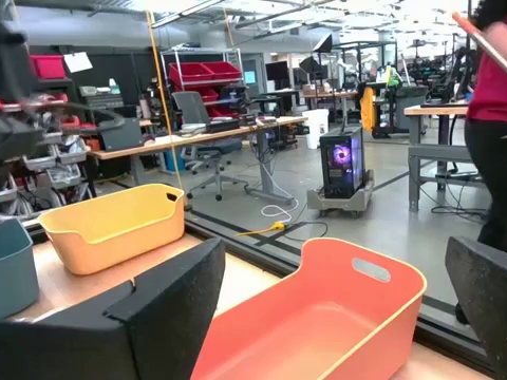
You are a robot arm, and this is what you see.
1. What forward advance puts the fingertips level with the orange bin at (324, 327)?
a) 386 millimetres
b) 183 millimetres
b
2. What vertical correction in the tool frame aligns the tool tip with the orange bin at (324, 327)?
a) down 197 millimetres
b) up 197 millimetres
a
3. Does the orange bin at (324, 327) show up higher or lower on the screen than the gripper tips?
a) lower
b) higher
a
